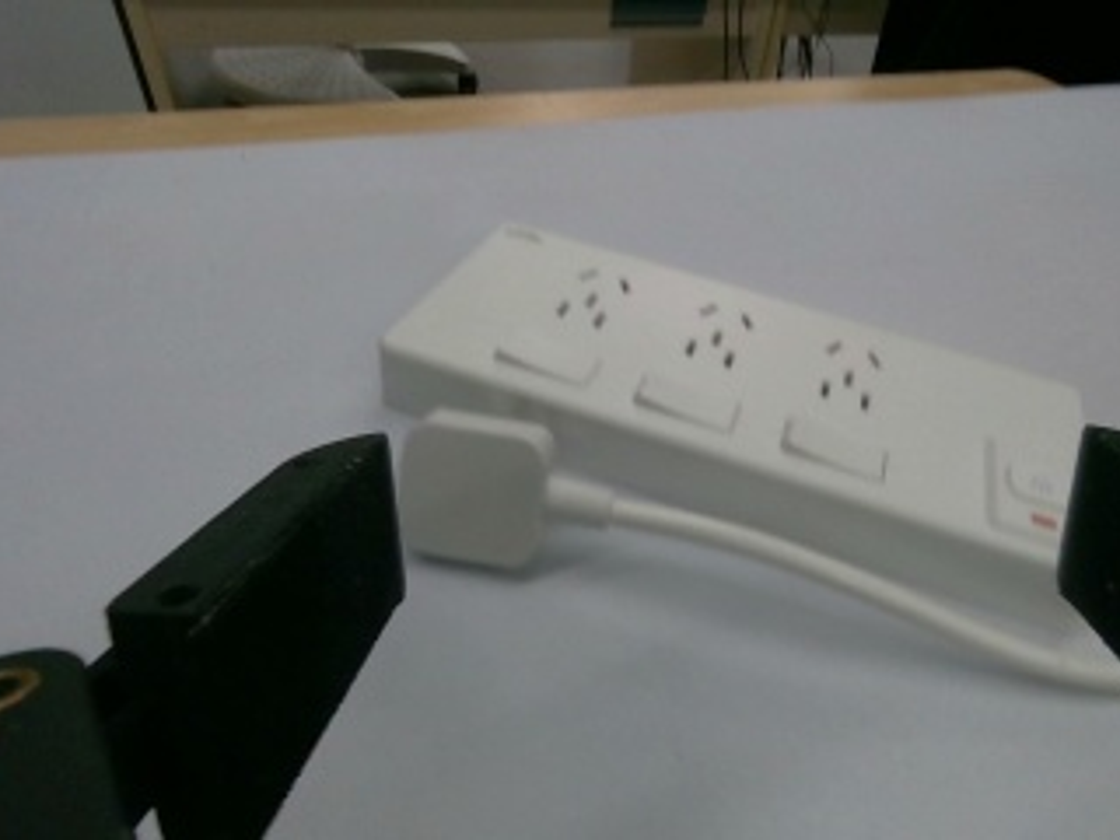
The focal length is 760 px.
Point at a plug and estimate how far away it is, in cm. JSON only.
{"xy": [474, 484], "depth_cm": 18.9}
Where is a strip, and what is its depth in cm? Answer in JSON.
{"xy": [733, 376], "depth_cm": 23.5}
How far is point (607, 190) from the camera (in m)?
0.371
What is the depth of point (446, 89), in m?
2.122
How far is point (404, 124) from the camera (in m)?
0.441
